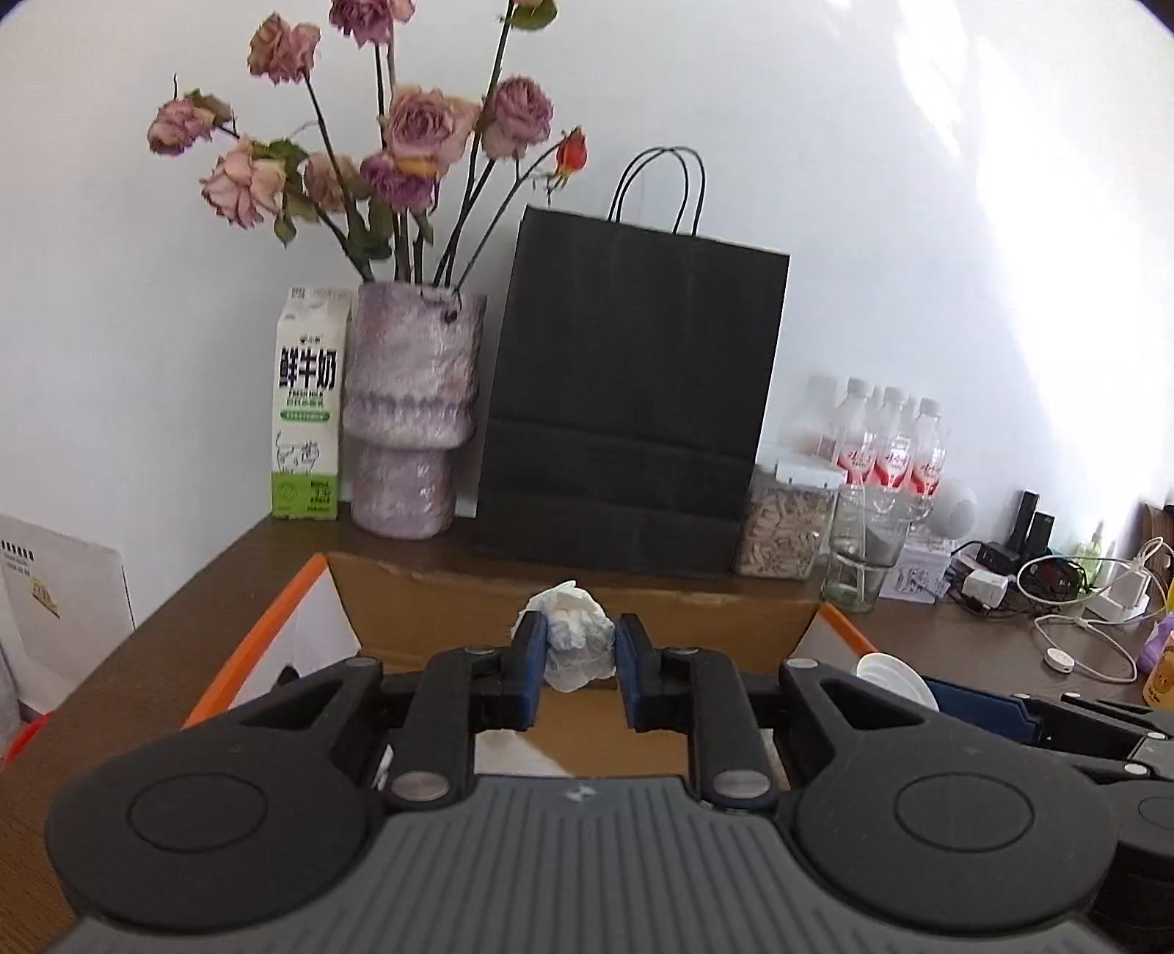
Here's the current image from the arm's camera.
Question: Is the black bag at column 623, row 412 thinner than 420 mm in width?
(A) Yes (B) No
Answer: (A)

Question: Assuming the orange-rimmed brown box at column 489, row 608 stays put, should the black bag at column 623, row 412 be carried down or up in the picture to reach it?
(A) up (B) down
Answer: (B)

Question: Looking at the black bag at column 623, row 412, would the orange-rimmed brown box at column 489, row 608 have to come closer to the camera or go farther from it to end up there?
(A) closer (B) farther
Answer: (B)

